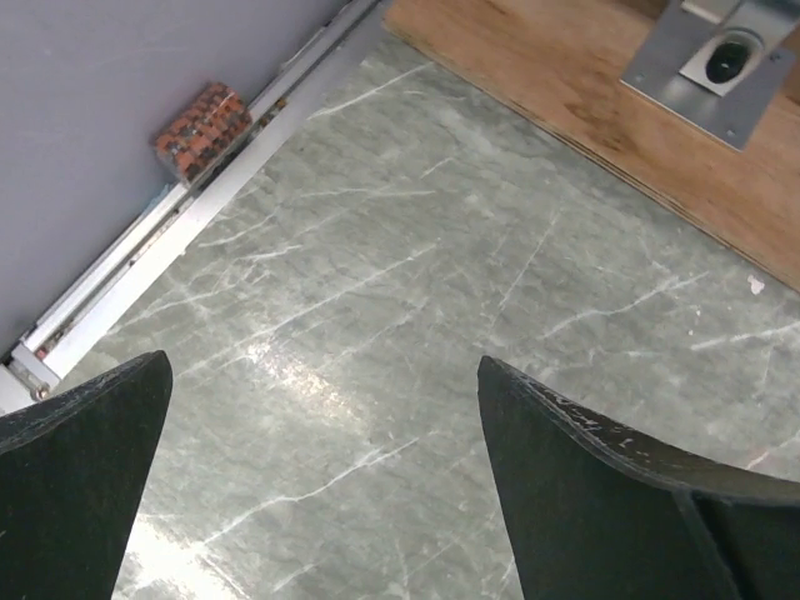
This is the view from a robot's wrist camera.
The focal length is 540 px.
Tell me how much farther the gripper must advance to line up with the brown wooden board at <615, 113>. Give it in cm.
27.4

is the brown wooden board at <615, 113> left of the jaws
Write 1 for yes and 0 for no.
0

